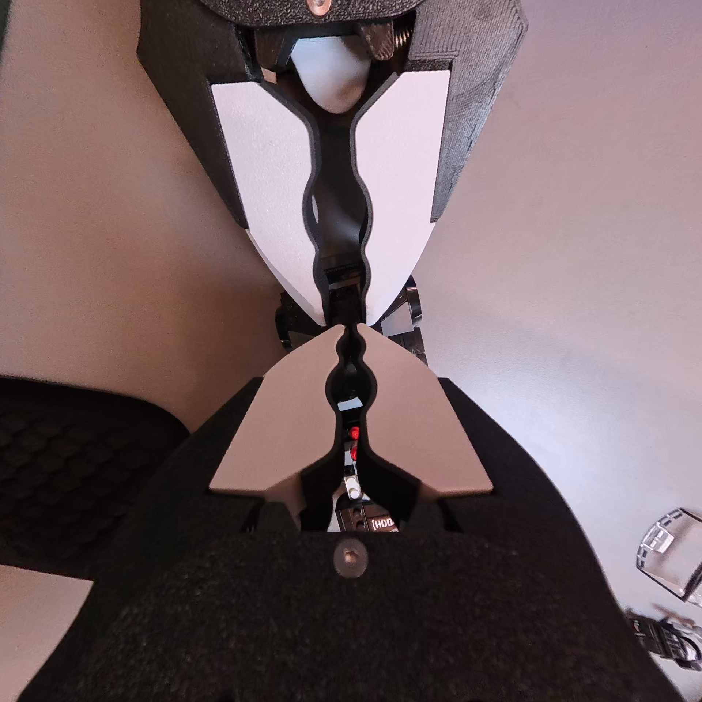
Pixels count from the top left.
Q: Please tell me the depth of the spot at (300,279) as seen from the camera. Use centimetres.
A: 12.1 cm
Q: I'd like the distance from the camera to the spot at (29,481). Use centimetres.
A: 18.7 cm
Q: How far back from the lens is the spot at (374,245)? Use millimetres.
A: 111 mm
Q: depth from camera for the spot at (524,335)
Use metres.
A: 0.175 m
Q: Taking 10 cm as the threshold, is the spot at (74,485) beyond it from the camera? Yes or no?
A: Yes
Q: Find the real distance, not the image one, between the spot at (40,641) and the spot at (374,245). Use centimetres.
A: 38.5 cm
